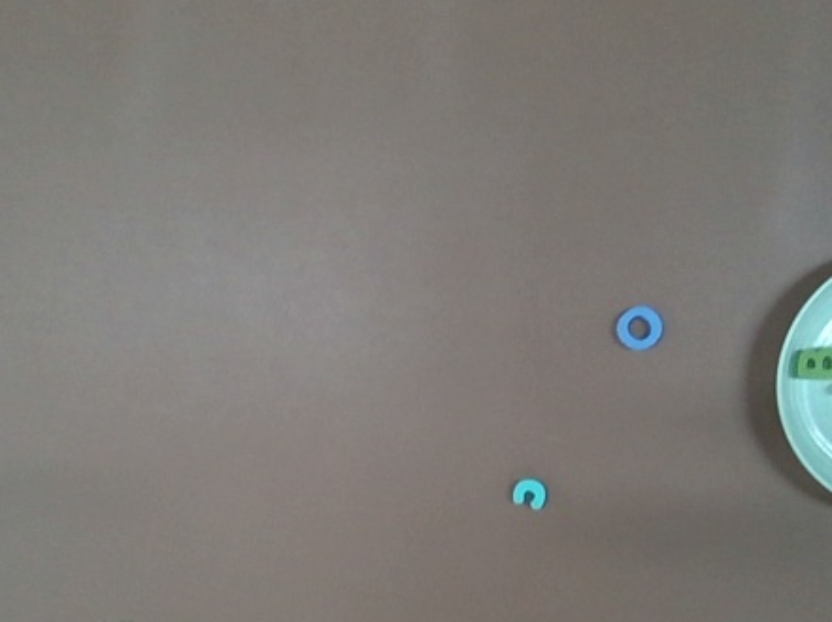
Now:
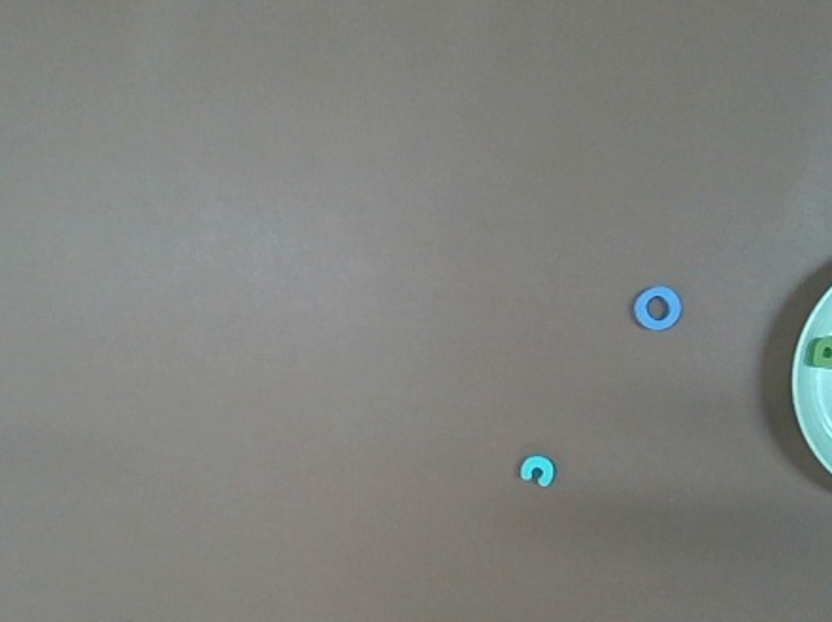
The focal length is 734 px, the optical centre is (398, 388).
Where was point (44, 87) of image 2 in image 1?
[38, 146]
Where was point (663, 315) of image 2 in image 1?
[645, 335]
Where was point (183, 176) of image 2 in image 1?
[172, 223]
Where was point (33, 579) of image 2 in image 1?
[41, 621]
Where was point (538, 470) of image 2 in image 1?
[530, 493]
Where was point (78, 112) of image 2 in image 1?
[70, 167]
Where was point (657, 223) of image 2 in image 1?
[633, 244]
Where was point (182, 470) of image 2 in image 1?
[181, 508]
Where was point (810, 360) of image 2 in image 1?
[794, 373]
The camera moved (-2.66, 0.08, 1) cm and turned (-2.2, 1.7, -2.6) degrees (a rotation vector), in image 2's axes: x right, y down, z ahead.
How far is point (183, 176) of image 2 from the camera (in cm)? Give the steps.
Match in image 1: (172, 223)
Lens distortion: small
With the camera's turn undone = (172, 223) rotated by (2.2, -1.7, 2.6) degrees = (154, 181)
Disparity in x = 154 − 183 = -29 px
Pixels from centre = 154 − 398 = -244 px
Depth = (focal length × move right − pixels from centre × move ahead) / disparity = (734 × (-2.66) − (-244) × 1) / (-29) = (-1952.44 − (-244)) / (-29) = -1708.44 / (-29) = 58.9 cm
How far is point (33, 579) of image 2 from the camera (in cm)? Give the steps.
Match in image 1: (41, 621)
Lens distortion: small
With the camera's turn undone = (41, 621) rotated by (2.2, -1.7, 2.6) degrees = (8, 577)
Disparity in x = 8 − 33 = -25 px
Pixels from centre = 8 − 398 = -390 px
Depth = (focal length × move right − pixels from centre × move ahead) / disparity = (734 × (-2.66) − (-390) × 1) / (-25) = (-1952.44 − (-390)) / (-25) = -1562.44 / (-25) = 62.5 cm
